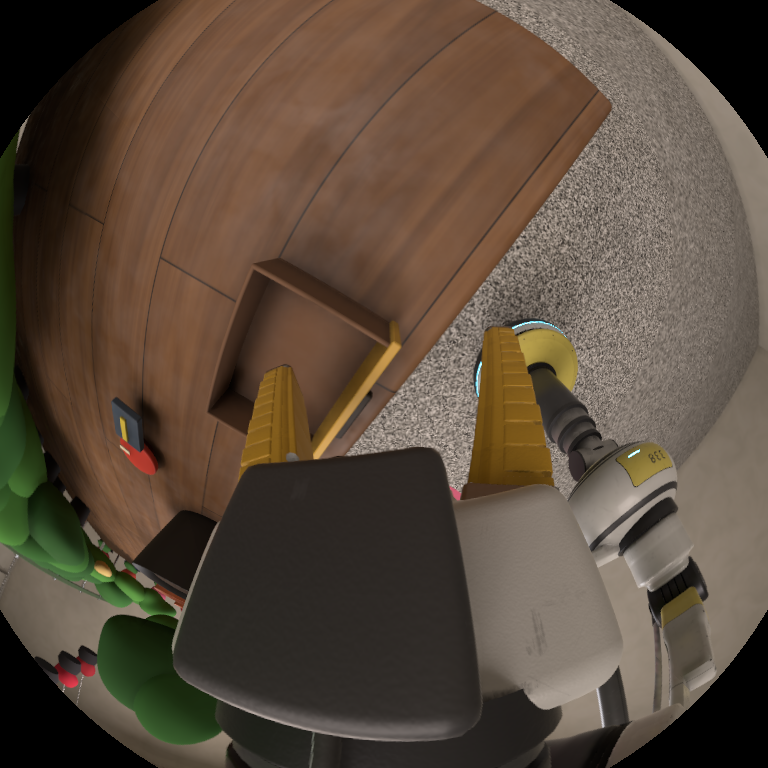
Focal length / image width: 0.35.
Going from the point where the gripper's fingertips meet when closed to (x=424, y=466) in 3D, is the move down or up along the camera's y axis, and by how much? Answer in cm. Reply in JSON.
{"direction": "down", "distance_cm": 2.3}

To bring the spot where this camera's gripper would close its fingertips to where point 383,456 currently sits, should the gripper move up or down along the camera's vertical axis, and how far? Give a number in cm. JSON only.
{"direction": "down", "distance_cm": 2.2}

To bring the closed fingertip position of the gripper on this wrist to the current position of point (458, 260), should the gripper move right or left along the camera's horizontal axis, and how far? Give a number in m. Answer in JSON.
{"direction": "right", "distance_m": 0.062}

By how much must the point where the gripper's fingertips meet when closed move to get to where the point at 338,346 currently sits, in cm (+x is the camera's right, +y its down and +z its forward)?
(-4.5, -2.2, 7.8)

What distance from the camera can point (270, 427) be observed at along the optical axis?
0.104m

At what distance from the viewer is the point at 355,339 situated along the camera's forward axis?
9.57 inches

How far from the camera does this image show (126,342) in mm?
245

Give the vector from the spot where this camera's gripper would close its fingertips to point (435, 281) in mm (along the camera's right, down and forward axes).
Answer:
(42, -77, 52)

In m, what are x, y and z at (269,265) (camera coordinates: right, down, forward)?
(-0.086, -0.089, 0.176)

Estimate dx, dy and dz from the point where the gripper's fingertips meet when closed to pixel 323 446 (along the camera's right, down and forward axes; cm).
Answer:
(-5.9, 7.1, 7.1)

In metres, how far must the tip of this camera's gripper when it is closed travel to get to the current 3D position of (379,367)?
0.031

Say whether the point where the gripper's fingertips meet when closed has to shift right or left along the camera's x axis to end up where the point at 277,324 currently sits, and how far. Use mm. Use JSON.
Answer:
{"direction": "left", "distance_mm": 103}

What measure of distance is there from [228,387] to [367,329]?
0.187 meters

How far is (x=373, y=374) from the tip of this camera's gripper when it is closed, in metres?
0.036

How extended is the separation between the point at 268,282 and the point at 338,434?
154mm

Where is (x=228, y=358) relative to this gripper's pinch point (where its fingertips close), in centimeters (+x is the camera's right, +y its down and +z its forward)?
(-14.6, -1.1, 5.0)

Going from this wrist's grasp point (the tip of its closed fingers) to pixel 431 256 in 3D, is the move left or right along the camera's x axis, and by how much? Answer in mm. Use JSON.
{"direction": "right", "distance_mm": 38}

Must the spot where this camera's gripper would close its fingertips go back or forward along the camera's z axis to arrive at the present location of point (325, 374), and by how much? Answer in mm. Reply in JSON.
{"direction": "forward", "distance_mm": 93}

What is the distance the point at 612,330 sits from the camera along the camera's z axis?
1.080 meters

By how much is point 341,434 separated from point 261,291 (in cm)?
14.9
